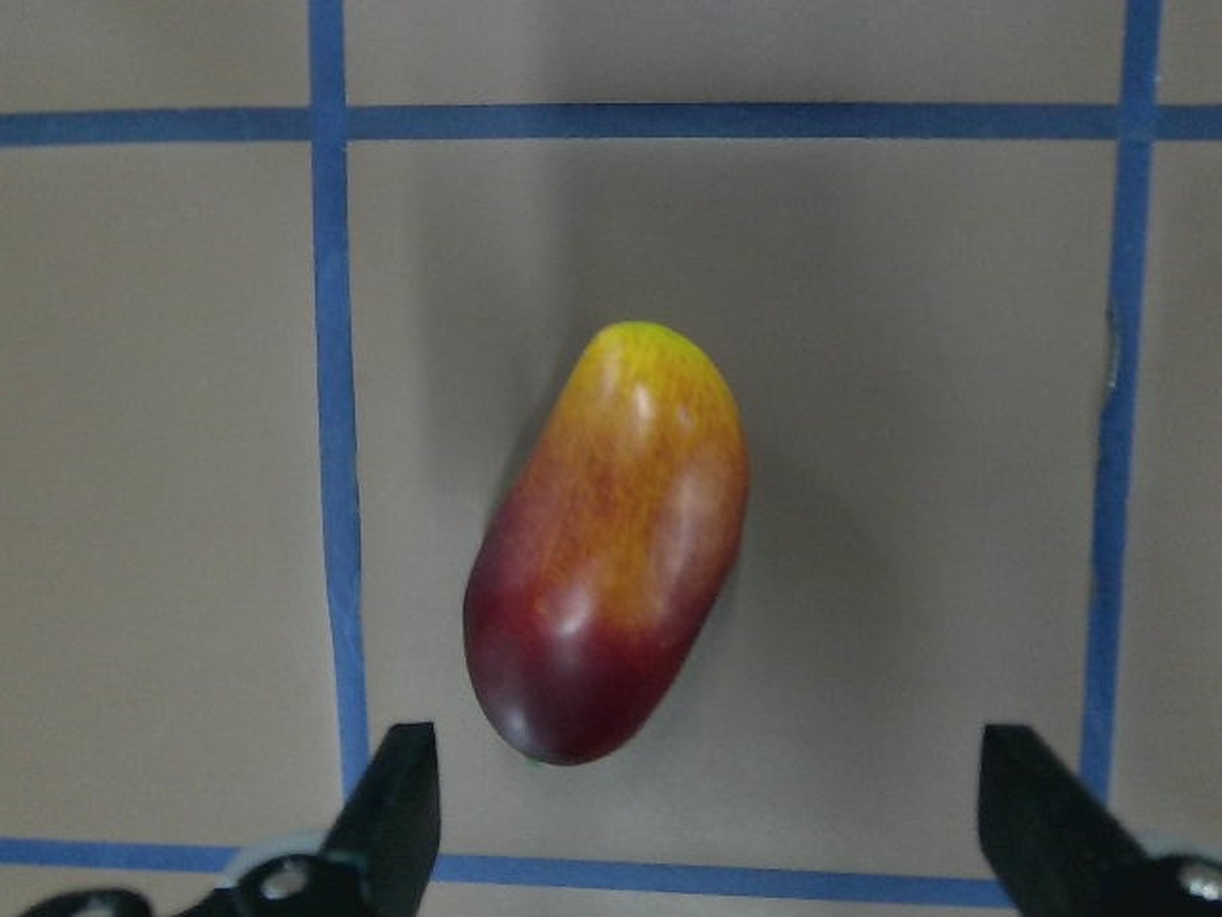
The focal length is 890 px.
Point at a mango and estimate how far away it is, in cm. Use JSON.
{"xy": [606, 543], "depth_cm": 23.1}
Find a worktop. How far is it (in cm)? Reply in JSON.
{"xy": [915, 478], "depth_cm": 27.4}
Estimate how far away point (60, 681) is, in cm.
29.7
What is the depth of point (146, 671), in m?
0.295
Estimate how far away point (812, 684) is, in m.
0.284
